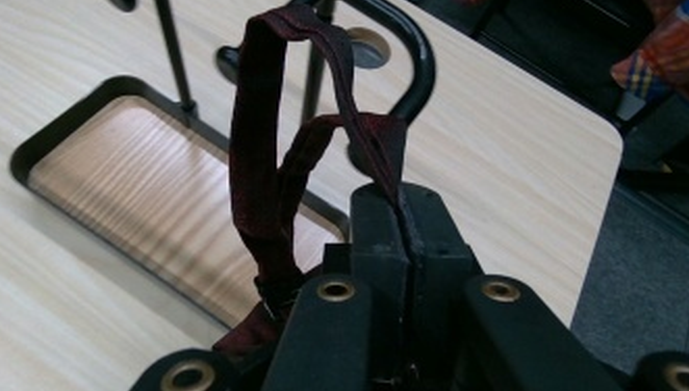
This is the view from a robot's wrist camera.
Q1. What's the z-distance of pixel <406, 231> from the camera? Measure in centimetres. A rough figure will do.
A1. 9

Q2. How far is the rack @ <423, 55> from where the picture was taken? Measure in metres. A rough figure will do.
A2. 0.14

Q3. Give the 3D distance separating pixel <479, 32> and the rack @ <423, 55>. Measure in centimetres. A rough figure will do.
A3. 116

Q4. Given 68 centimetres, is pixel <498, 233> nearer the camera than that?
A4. Yep.

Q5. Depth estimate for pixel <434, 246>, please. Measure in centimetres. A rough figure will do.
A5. 8

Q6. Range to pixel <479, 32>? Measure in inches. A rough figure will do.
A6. 47

